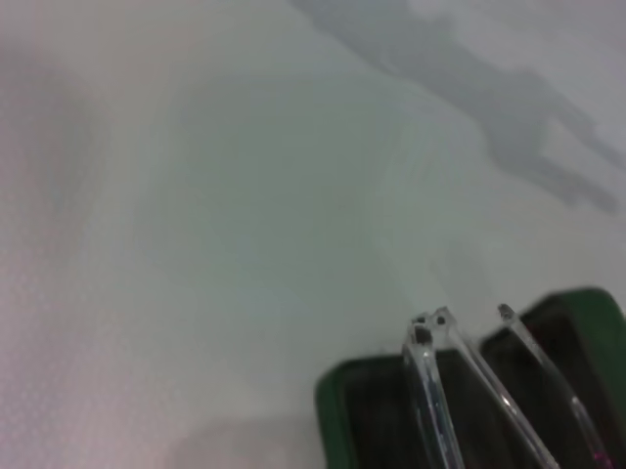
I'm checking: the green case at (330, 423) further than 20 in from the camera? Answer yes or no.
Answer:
No
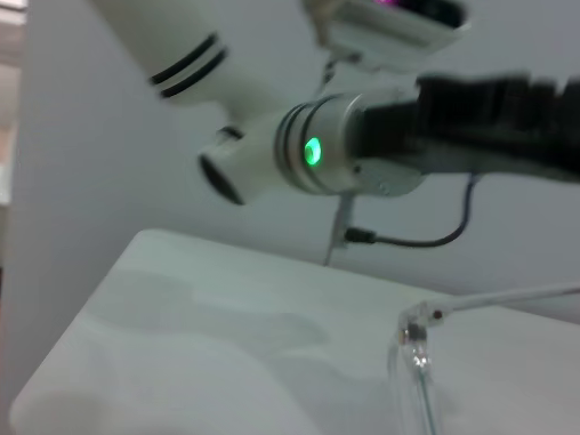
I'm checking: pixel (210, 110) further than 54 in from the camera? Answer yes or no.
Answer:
No
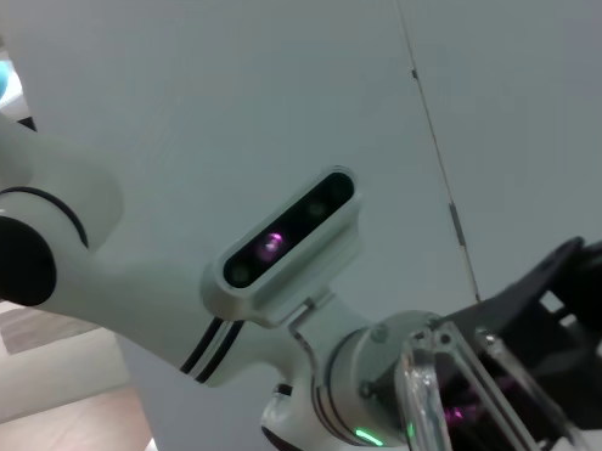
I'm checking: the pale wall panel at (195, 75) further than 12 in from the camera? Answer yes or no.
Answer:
Yes
